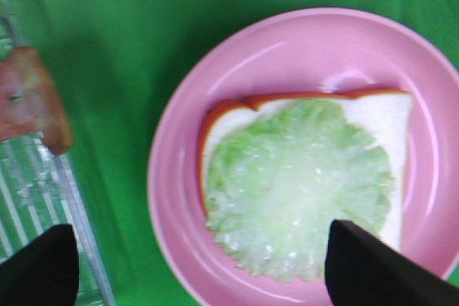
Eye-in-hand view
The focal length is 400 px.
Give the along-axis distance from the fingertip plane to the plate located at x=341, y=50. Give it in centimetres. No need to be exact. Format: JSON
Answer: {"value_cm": 15}
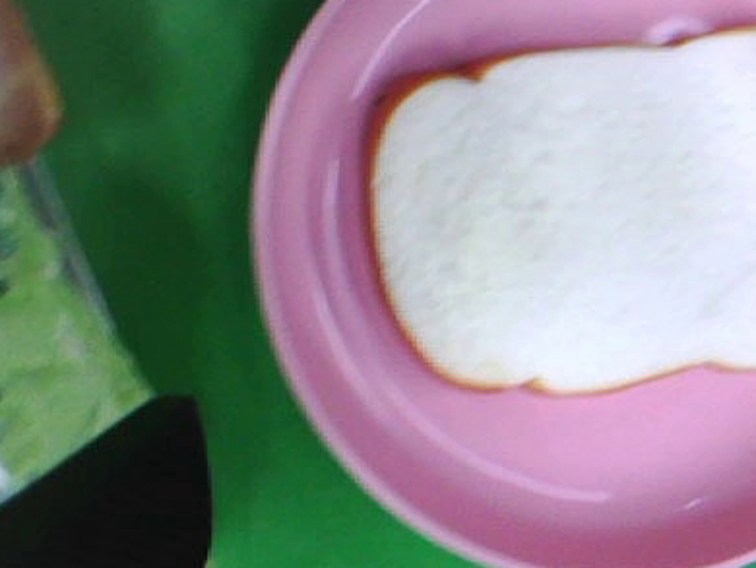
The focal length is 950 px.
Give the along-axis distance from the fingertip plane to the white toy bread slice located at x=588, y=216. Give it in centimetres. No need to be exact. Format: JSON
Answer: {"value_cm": 15}
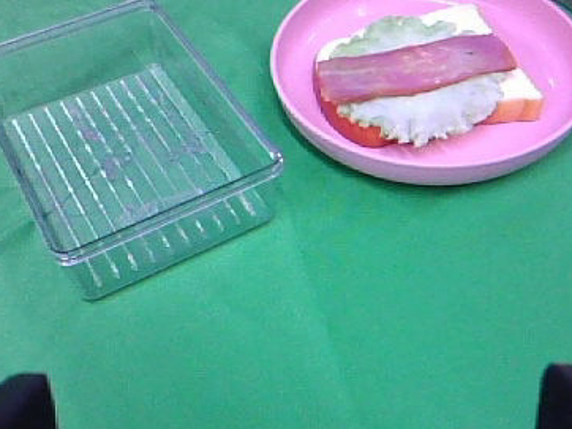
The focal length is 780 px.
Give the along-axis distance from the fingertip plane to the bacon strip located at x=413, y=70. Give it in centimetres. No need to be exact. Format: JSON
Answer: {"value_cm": 40}
